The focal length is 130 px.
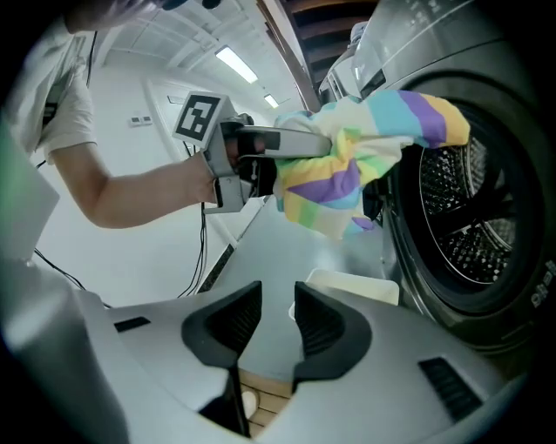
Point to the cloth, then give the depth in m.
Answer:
(356, 164), 0.106 m

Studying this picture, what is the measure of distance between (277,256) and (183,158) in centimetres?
125.3

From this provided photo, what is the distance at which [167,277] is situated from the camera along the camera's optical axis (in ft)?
2.307

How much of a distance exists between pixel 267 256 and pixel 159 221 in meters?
0.878

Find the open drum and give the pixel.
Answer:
(474,226)

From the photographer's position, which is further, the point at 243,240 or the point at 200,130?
the point at 243,240

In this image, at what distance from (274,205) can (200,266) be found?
1.421 m

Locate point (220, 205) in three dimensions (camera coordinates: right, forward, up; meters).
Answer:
(-0.076, 0.166, 0.021)

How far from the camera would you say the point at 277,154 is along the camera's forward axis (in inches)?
5.06

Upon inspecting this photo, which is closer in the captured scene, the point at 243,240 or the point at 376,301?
the point at 376,301

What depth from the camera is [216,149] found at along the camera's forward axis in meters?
0.117

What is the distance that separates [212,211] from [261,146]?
10.7 cm

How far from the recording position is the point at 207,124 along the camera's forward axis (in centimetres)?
10.6

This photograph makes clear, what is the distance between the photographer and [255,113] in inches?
122.42

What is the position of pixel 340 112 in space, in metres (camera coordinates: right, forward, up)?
(0.063, 0.101, 0.110)

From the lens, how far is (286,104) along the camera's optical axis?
11.636ft

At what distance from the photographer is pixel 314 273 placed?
580 millimetres

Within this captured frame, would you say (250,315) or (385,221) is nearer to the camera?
(250,315)

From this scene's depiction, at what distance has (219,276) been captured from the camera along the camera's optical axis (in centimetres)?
109.0
